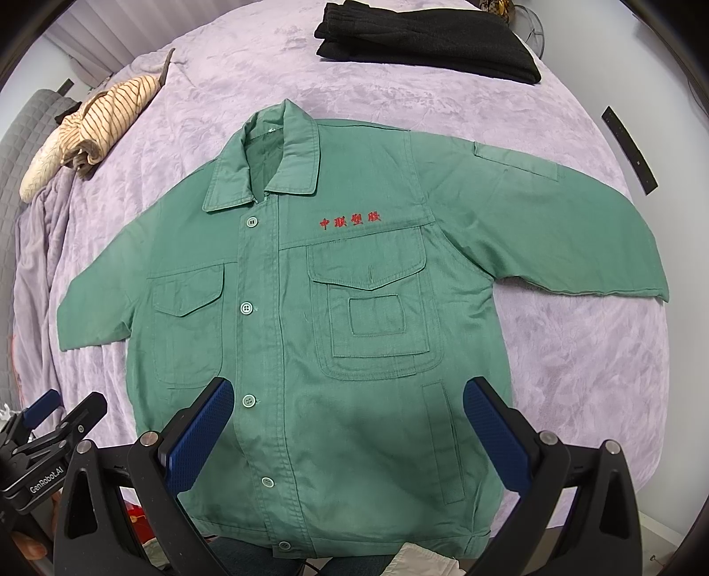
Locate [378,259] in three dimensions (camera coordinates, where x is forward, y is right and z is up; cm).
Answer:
(29.4, 3.3, 4.4)

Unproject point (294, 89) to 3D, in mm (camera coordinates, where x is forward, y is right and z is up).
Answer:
(356, -92, 362)

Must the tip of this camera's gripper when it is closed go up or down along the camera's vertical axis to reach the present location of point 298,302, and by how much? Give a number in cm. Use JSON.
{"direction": "up", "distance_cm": 3.4}

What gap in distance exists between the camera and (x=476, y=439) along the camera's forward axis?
228 millimetres

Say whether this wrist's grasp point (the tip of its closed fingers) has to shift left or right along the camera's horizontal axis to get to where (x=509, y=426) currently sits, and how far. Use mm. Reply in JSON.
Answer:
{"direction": "right", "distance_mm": 51}

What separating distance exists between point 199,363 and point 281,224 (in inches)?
8.03

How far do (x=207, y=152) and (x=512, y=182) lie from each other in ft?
1.542

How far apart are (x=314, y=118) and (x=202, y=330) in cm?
34.2

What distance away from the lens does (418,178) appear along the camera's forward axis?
29.7 cm

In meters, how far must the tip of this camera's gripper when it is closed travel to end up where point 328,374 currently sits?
0.146

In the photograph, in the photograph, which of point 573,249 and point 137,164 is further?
point 137,164

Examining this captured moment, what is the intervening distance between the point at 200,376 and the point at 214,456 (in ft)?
0.343

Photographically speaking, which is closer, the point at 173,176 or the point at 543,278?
the point at 543,278

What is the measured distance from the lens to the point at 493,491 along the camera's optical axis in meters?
0.211

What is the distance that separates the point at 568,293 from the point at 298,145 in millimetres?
396

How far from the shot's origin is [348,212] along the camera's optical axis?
30.9cm

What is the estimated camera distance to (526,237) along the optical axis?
0.862ft

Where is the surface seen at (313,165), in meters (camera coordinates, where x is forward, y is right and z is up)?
(0.327, -0.046, 0.180)

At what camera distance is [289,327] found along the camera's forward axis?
293 millimetres

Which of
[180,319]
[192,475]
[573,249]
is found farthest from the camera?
[180,319]

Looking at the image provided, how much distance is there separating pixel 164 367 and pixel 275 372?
0.590 feet

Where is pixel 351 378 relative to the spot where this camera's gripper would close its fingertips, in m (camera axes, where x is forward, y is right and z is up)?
(0.134, 0.002, -0.041)

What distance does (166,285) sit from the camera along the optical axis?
329 mm

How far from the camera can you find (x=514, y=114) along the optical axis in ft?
0.933

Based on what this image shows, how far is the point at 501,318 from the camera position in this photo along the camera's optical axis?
0.858ft

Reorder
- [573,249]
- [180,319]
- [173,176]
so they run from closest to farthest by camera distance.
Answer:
1. [573,249]
2. [180,319]
3. [173,176]

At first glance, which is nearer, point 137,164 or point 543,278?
point 543,278
